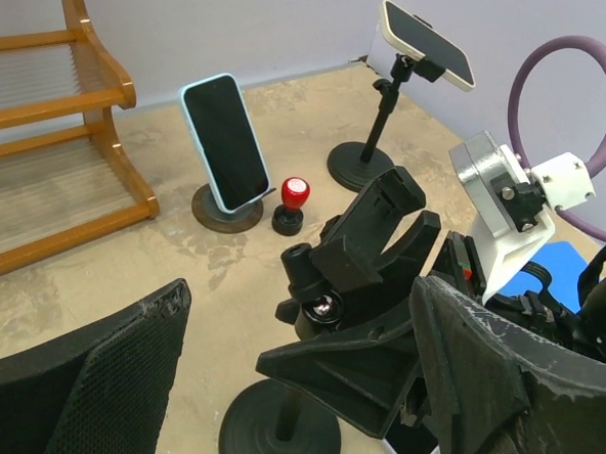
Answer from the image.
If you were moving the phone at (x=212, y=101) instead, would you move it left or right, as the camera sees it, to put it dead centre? Right
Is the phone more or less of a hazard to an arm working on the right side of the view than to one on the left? Less
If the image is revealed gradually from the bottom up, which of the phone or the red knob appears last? The phone
